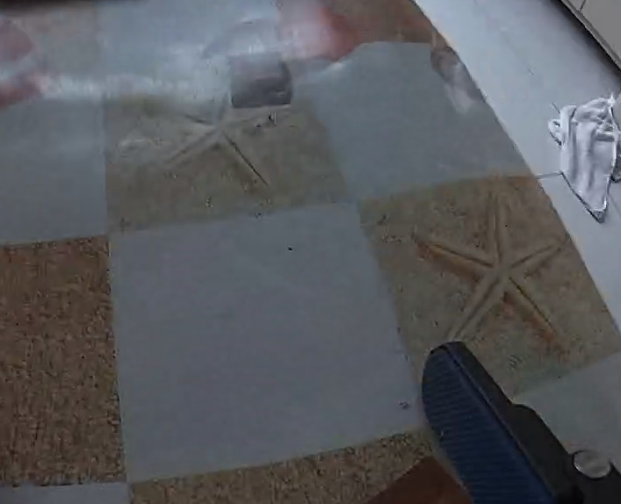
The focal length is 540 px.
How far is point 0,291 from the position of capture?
0.116m

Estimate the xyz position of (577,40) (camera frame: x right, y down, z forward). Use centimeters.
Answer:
(73.8, -52.1, 123.3)

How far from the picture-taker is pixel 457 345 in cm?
11.4

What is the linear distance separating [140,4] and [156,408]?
14.9 centimetres

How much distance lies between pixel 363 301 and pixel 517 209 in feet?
0.188

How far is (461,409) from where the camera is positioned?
0.100 metres

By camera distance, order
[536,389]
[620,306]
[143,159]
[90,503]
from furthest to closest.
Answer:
[620,306] > [143,159] > [536,389] > [90,503]

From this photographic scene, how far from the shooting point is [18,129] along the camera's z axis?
5.58 inches

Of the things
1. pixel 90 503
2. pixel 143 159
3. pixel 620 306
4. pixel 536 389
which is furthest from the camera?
pixel 620 306

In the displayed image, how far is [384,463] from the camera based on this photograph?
111 millimetres

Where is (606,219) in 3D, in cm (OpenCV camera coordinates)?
(58.0, -4.7, 93.4)

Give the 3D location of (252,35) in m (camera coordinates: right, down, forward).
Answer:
(-0.018, -0.075, 0.178)

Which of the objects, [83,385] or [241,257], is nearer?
[83,385]

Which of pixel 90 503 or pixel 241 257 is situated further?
pixel 241 257

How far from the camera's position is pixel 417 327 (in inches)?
5.06

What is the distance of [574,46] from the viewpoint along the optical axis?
1215mm

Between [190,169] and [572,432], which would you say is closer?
[572,432]

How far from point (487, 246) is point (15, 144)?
0.137 meters

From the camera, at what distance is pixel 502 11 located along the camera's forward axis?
4.066ft

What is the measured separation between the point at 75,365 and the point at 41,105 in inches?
3.41

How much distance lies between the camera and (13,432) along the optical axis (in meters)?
0.100

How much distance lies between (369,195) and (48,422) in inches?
3.91

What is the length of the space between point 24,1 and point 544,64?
1235 mm
